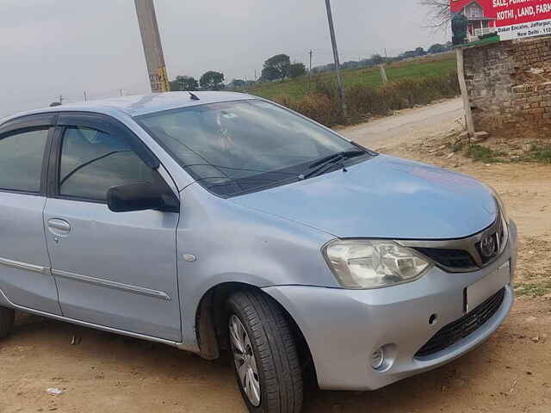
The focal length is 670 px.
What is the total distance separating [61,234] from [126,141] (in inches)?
27.8

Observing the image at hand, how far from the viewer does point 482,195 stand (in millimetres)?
3602

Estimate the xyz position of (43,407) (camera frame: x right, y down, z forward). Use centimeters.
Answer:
(-134, 116, 387)

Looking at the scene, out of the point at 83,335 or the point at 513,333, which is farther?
the point at 83,335

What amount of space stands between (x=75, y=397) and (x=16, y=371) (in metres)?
0.78

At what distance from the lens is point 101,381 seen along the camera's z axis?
4145mm

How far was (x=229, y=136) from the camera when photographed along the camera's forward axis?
4039mm

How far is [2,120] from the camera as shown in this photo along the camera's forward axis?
193 inches

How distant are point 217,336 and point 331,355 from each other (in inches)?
32.1

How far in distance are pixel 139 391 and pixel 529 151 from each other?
868 centimetres

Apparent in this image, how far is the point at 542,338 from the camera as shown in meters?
3.82

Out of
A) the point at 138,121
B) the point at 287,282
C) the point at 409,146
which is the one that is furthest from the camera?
the point at 409,146

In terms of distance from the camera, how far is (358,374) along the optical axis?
2.97 meters

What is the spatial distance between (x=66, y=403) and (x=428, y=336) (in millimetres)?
2159

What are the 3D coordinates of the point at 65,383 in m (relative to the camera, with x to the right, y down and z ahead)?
(-1.31, 1.10, 4.18)

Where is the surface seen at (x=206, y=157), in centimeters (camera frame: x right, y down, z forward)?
(-39, -27, 377)

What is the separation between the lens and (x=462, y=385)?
3.45 metres

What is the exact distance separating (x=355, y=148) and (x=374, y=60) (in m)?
48.6

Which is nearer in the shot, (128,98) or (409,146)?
(128,98)

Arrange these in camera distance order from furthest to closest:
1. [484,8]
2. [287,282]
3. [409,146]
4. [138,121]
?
[409,146] → [484,8] → [138,121] → [287,282]

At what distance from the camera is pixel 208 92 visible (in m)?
4.75

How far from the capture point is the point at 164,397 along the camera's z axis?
3.81 meters

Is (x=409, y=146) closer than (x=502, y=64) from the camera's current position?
No
